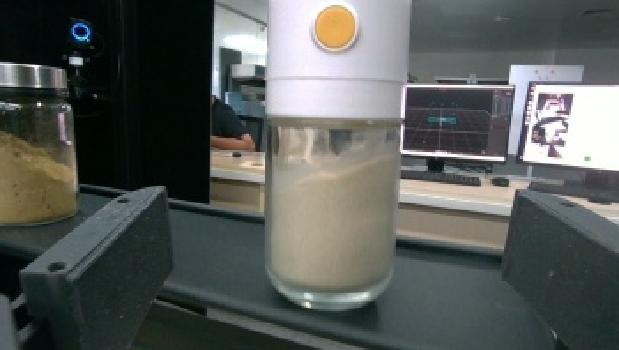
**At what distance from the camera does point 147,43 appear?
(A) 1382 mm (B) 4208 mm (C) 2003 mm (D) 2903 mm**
A

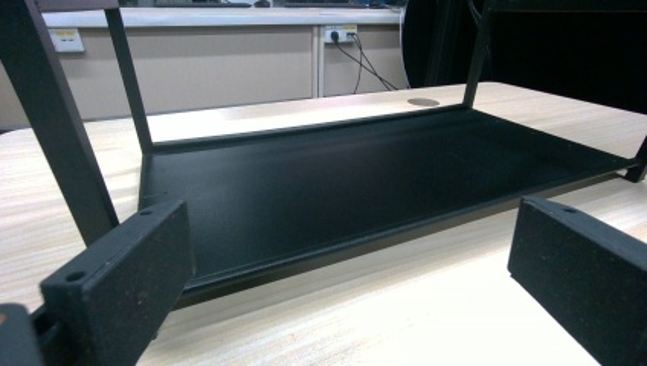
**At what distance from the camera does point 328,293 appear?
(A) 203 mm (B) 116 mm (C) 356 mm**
A

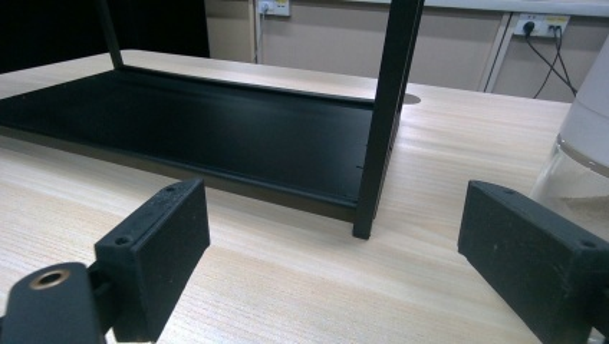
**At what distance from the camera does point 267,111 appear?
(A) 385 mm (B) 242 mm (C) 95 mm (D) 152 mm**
A

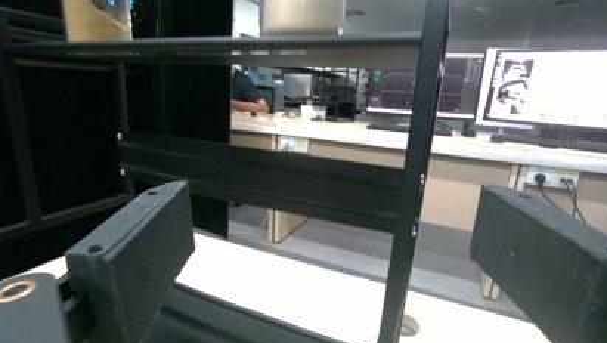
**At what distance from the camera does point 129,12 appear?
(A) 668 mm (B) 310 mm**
B

